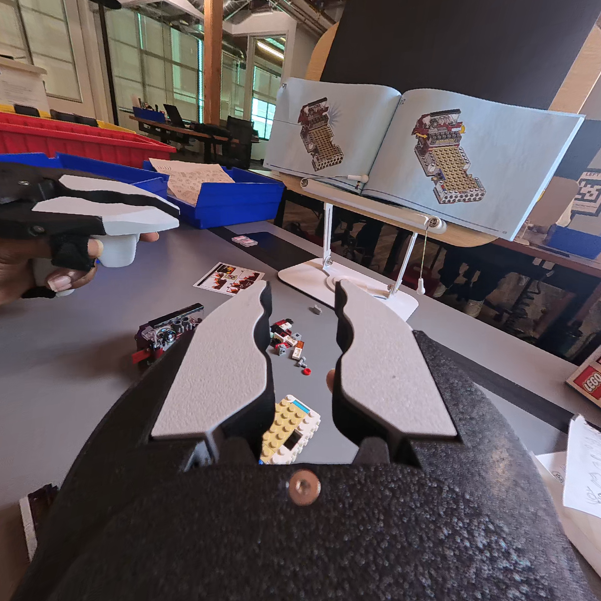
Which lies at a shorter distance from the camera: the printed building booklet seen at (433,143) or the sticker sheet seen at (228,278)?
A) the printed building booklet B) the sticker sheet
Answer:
A
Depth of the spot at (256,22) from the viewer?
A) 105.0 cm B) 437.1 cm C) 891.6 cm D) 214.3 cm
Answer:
B
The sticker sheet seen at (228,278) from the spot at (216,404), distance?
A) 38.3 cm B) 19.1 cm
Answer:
A
